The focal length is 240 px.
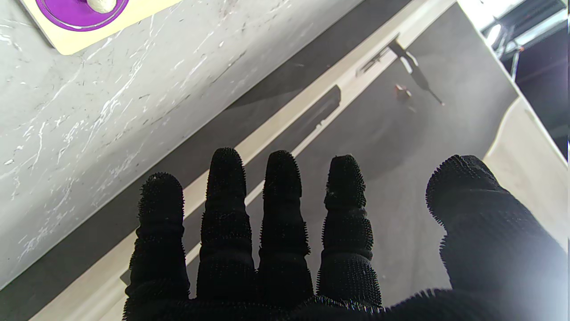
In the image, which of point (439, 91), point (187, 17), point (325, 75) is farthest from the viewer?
point (439, 91)

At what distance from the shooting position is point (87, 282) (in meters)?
0.35

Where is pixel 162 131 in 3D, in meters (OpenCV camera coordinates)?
(-0.169, -0.045, 0.346)

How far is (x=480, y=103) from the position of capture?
2.757ft

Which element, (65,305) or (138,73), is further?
(65,305)

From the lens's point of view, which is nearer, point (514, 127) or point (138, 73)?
point (138, 73)

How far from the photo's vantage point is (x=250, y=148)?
498 mm

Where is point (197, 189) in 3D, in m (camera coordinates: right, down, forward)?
(-0.152, 0.047, 0.440)

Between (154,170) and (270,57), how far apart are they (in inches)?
11.75

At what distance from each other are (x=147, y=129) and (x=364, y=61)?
61.2cm

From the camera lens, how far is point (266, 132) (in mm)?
522

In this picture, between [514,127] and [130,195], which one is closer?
[130,195]

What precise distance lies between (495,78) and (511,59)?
3116mm

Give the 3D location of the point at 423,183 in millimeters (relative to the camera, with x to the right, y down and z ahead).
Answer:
(382, 54, 653)

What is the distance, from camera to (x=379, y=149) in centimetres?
62.9

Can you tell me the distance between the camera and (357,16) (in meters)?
0.72

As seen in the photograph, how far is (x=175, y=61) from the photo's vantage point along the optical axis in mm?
239

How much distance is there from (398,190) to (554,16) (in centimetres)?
449.2

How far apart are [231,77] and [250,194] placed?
0.22 metres

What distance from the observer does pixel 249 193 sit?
476 mm

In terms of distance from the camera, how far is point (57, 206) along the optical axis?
0.897 ft

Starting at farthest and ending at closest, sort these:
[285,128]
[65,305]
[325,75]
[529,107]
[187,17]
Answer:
[529,107] → [325,75] → [285,128] → [65,305] → [187,17]

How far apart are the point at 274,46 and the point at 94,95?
0.33 m
